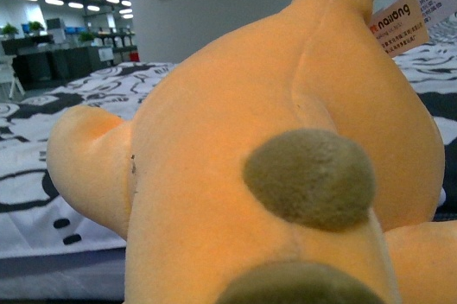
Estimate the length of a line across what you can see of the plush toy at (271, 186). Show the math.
True span ≈ 15.4 cm
Opposite edges: (57, 188), (440, 186)
Span in pixels = √((440 - 57)² + (188 - 186)²) = 383 px
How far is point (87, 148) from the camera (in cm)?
13.8
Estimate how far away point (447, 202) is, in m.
0.245
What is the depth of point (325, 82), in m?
0.108
